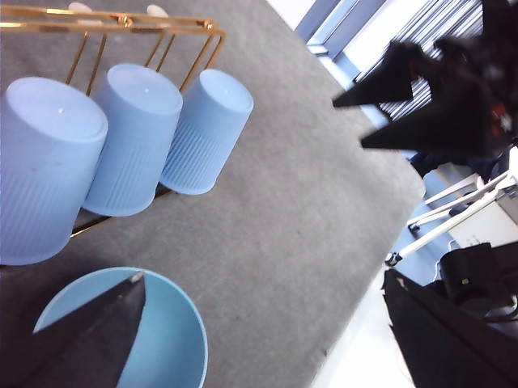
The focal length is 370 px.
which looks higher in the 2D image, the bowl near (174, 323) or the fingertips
the fingertips
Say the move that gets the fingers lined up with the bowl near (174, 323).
7.6 centimetres left / 13.5 centimetres down
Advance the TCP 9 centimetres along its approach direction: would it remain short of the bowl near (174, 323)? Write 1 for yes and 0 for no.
1
